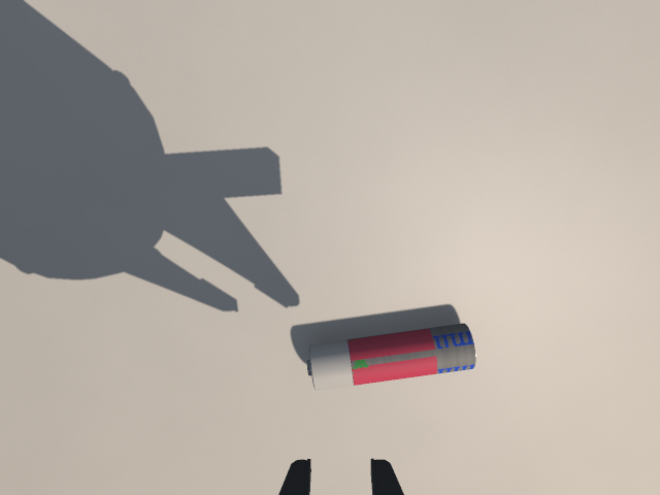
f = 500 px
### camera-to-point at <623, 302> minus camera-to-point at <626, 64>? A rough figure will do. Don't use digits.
three centimetres

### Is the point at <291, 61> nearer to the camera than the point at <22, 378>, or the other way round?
the point at <291, 61>

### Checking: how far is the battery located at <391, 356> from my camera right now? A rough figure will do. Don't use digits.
fifteen centimetres

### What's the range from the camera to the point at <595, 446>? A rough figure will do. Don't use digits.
nineteen centimetres

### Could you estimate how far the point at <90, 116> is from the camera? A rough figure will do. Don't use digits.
thirteen centimetres

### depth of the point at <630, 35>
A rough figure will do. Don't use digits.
thirteen centimetres

